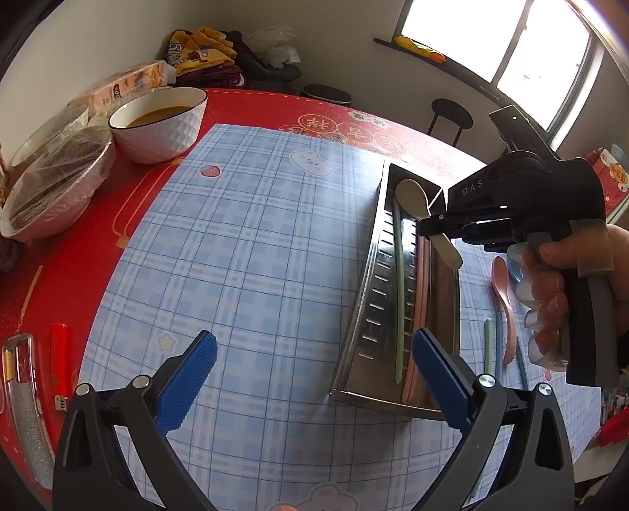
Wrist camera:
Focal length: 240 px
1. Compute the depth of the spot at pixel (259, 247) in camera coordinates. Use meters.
About 0.224 m
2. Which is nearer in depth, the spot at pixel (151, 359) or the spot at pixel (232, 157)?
The spot at pixel (151, 359)
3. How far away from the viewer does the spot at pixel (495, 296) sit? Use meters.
About 0.254 m
